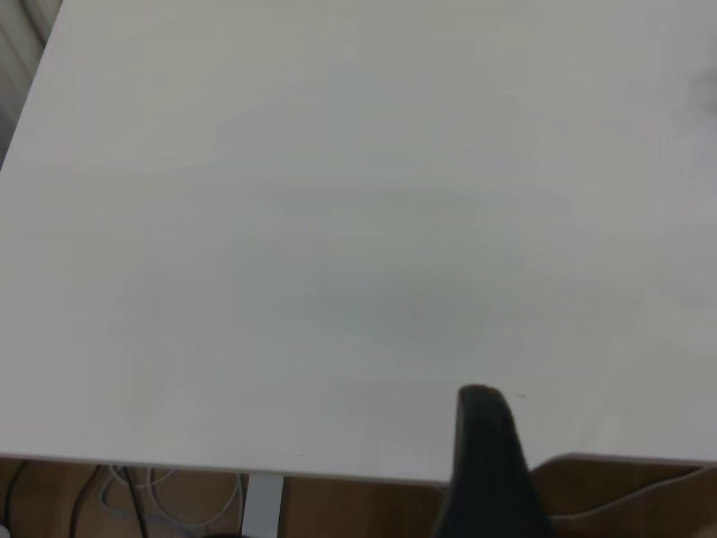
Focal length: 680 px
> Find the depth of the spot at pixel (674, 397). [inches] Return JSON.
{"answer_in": 18.4}
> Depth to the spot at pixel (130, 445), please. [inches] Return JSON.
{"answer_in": 18.2}
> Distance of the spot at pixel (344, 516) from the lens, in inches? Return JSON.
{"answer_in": 48.2}
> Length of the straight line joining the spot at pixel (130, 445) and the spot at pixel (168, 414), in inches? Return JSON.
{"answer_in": 1.2}
